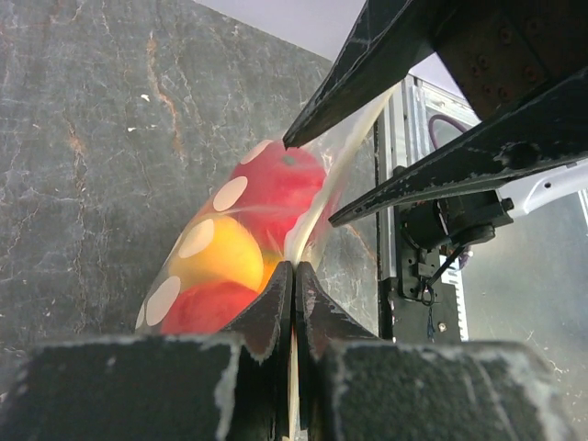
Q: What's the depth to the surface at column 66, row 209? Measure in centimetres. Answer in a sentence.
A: The camera is separated from the surface at column 66, row 209 by 33.6 centimetres.
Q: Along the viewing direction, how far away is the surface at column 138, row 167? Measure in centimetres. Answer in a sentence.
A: Seen from the camera, the surface at column 138, row 167 lies at a depth of 38.0 centimetres.
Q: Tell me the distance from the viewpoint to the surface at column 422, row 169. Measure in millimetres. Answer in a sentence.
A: Relative to the camera, the surface at column 422, row 169 sits at a depth of 121 millimetres.
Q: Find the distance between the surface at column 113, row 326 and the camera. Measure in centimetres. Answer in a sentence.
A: From where the picture was taken, the surface at column 113, row 326 is about 31.9 centimetres away.
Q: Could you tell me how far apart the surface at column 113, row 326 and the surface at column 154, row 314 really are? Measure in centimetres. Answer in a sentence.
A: The distance of the surface at column 113, row 326 from the surface at column 154, row 314 is about 16.1 centimetres.
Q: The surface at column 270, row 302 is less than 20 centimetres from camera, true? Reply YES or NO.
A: YES
